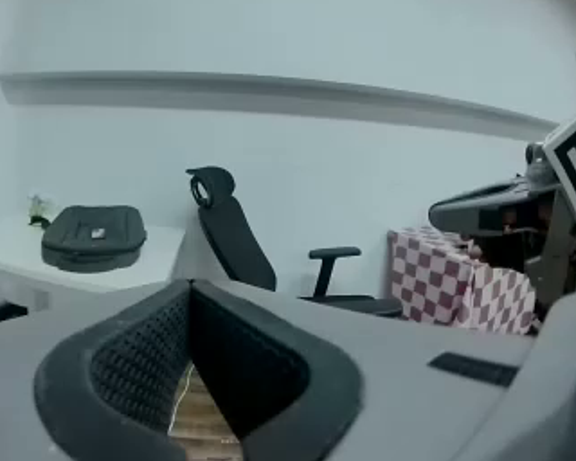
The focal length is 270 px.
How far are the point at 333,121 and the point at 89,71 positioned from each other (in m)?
1.291

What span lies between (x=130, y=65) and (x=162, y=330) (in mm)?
1287

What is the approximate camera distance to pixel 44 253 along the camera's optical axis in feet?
1.830

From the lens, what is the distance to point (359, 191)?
1.563 metres

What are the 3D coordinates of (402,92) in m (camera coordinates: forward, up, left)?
(1.388, 0.687, -0.659)

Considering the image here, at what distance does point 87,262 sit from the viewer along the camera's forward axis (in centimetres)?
58.2

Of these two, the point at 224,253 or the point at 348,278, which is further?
the point at 348,278

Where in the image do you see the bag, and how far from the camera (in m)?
[94, 235], 0.732 m

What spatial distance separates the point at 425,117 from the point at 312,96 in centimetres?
75.8

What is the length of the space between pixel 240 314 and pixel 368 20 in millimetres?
1620

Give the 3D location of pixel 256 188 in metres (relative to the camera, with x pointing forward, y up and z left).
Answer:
(1.385, 0.210, 0.154)

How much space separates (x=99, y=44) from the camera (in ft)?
2.728

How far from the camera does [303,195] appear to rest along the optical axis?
57.84 inches

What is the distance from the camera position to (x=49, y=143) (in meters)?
0.996

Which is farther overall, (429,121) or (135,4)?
(429,121)

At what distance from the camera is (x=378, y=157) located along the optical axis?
155.5 cm

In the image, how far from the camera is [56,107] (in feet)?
3.137

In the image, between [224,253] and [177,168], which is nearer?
[224,253]
